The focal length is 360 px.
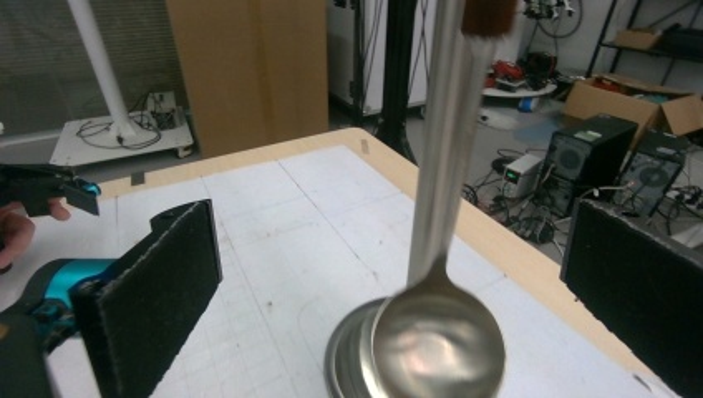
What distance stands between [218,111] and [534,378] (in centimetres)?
183.2

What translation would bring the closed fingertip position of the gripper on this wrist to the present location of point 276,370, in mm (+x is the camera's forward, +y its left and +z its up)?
(197, 74, -142)

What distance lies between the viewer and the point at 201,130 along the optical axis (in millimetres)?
1834

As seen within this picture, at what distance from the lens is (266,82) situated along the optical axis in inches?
72.69

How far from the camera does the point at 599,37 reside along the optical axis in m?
2.535

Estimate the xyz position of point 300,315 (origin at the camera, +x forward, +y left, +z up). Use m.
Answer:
(0.358, 0.050, -0.117)

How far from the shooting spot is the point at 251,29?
1704 millimetres

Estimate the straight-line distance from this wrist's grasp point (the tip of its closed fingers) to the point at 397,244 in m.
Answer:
0.341

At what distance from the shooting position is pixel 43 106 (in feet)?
7.023

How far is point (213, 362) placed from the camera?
31.7 centimetres

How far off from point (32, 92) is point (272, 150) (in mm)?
2267

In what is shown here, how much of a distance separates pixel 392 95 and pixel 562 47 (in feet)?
7.367

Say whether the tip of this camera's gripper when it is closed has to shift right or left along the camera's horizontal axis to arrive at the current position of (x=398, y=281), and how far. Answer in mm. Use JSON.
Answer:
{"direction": "right", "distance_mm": 43}

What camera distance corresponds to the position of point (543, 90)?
8.453 feet

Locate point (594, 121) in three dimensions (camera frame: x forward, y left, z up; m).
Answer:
(1.529, -1.039, 0.327)

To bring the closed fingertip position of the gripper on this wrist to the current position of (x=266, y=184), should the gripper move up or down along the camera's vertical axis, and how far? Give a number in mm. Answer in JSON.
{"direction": "up", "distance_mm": 28}

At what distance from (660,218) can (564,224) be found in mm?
428

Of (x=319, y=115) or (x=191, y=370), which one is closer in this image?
(x=191, y=370)

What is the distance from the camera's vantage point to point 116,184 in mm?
588

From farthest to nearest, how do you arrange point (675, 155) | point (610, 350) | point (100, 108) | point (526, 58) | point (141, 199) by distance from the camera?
point (526, 58) > point (100, 108) > point (675, 155) > point (141, 199) > point (610, 350)

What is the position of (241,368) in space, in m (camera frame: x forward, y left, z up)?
(0.312, 0.096, -0.148)

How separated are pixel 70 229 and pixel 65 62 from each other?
88.94 inches

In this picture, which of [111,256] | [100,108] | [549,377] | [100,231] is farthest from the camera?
[100,108]

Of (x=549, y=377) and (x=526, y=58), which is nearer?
(x=549, y=377)

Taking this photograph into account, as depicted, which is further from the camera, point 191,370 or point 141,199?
point 141,199

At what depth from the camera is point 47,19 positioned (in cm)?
198.2

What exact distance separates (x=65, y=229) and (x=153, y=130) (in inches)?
69.37
